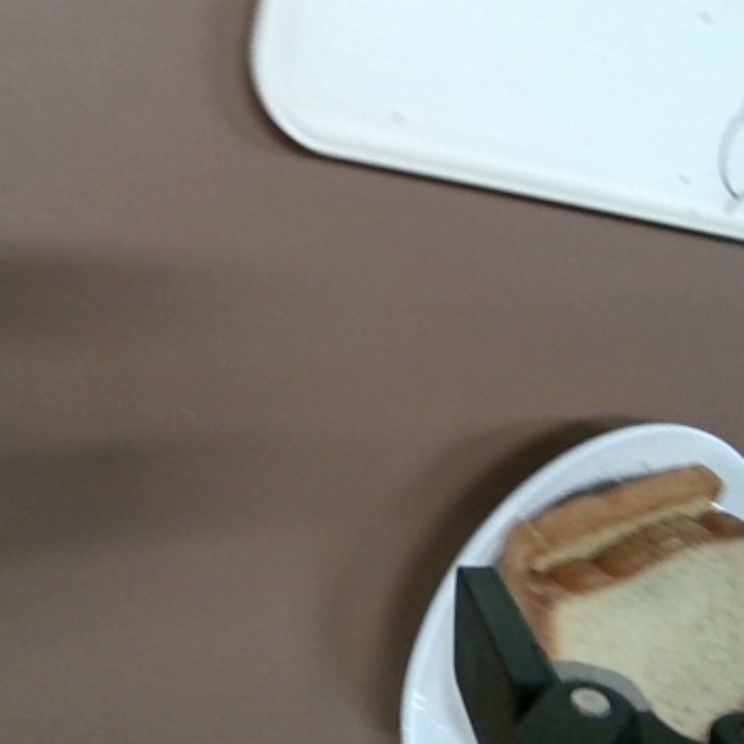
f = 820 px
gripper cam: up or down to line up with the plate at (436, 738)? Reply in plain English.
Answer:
As shown by the wrist cam, the gripper reaches the plate at (436, 738) in aim by moving down.
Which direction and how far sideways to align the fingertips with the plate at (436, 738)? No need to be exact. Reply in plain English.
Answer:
Laterally, the plate at (436, 738) lies away from the gripper tips by 3 inches to the right.
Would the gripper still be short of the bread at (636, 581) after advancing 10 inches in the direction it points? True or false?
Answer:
False.
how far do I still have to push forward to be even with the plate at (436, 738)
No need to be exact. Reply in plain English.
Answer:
Only counting the approach direction, the plate at (436, 738) is forward of the fingertip plane by 8 inches.
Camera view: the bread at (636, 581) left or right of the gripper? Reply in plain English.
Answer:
The bread at (636, 581) lies to the gripper's right.
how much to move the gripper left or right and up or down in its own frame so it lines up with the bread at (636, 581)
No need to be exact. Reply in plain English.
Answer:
In gripper coordinates, pointing the fingers straight at the bread at (636, 581) calls for a shift of 6 inches to the right and 3 inches down.
